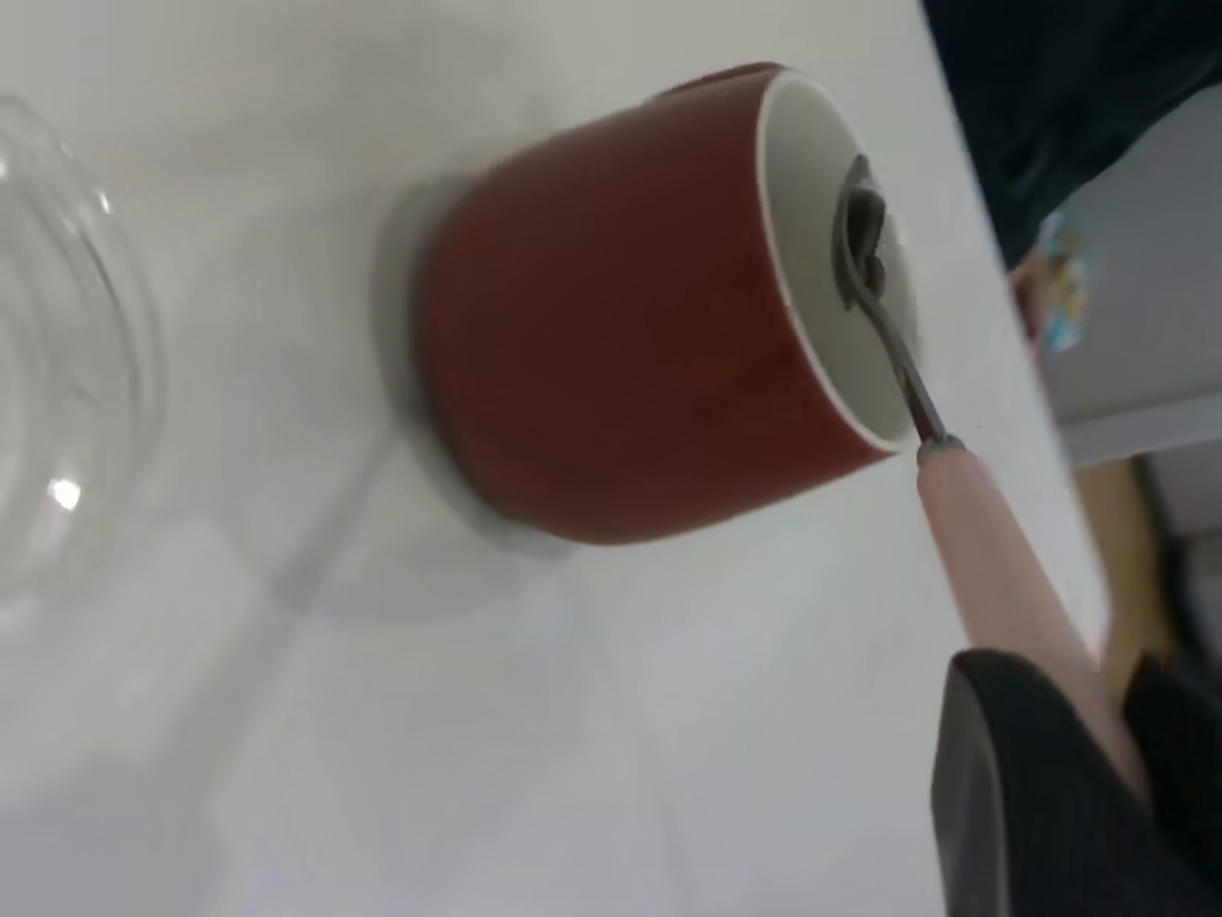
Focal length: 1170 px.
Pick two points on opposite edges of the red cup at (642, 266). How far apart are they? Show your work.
Actual span ≈ 8.7 cm
Endpoints: (592, 124), (731, 515)
Apparent span = sqrt((731 - 592)^2 + (515 - 124)^2) = 415 px
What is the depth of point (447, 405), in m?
0.254
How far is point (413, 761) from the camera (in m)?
0.233
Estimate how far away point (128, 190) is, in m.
0.208
